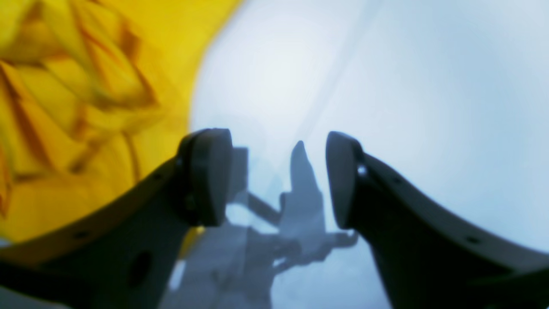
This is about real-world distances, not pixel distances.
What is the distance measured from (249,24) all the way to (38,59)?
4.82 inches

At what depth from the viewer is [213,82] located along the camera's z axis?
14.3 cm

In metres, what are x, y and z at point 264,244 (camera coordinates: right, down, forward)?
(-0.008, 0.067, 0.174)

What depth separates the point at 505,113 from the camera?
0.17 m

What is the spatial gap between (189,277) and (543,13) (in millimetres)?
313

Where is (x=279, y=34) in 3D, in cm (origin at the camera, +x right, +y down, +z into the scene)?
(0.3, -7.2, 14.1)

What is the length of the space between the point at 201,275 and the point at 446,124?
0.21 meters

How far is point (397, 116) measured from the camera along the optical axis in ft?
0.54

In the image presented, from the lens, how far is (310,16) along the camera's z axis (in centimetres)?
14.1

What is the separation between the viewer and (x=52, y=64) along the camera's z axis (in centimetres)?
13.3

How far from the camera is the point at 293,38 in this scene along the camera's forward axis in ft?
0.47

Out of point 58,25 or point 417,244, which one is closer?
point 417,244

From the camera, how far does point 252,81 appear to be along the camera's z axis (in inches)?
5.73

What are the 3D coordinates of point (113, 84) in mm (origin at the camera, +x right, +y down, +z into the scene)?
(-93, -40, 135)

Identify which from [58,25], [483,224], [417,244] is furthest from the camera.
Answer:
[483,224]

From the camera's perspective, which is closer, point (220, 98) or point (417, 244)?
point (417, 244)

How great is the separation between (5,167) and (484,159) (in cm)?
33.0

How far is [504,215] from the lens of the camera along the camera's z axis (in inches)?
7.82

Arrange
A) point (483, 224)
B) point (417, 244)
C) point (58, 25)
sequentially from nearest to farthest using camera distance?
point (417, 244)
point (58, 25)
point (483, 224)

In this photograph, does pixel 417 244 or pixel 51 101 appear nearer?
pixel 417 244

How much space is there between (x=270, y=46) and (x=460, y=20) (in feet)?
0.42

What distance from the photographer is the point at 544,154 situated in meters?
0.19

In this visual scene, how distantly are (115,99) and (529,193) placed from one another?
12.64 inches
